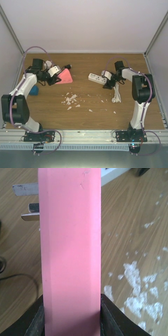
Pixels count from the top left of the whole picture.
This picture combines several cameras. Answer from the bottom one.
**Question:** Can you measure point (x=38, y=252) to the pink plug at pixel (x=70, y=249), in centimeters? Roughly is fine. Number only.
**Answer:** 20

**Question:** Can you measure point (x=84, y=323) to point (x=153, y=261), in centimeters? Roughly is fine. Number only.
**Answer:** 23

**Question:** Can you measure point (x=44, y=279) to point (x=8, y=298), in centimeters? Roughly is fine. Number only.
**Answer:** 20

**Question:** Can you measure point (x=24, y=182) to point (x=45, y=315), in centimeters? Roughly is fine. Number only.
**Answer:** 33

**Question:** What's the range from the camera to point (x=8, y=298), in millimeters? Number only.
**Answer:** 219

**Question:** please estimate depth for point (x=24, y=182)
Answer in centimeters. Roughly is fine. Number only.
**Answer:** 31

